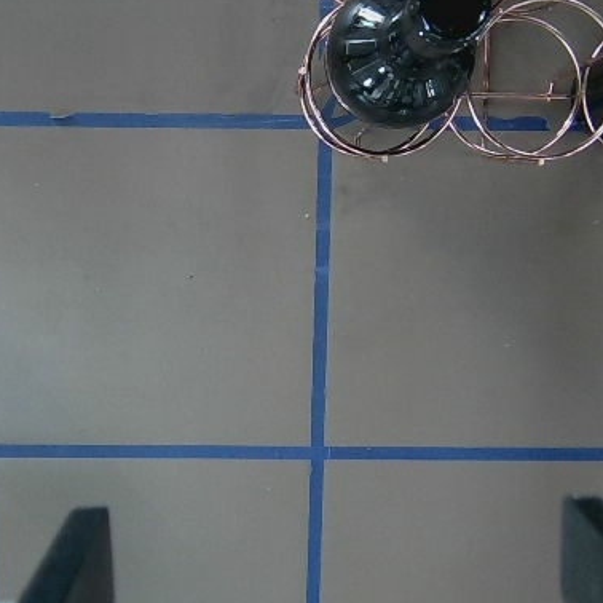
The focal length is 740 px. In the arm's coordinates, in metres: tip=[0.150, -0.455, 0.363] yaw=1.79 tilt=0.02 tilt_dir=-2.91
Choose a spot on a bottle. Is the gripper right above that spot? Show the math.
Bottle: at (405, 34)
Spot straight below the gripper: (295, 291)
Error right in the image ≈ 0.038 m
Error up in the image ≈ 0.129 m
Image right, in the arm's axes = (cos(yaw), sin(yaw)) = (cos(1.79), sin(1.79)) = (-0.217, 0.976)
Image up, in the arm's axes = (-sin(yaw), cos(yaw)) = (-0.976, -0.217)
Move = error right × image right + error up × image up = 0.038 × (-0.217, 0.976) + 0.129 × (-0.976, -0.217) = (-0.134, 0.009) m
Goal = tip + move = (0.150, -0.455) + (-0.134, 0.009) = (0.016, -0.446) m
Distance to move = √((-0.134)² + 0.009²) = 0.134 m
Lined up (within 0.02 m)? 0.134 ≥ 0.02, so no
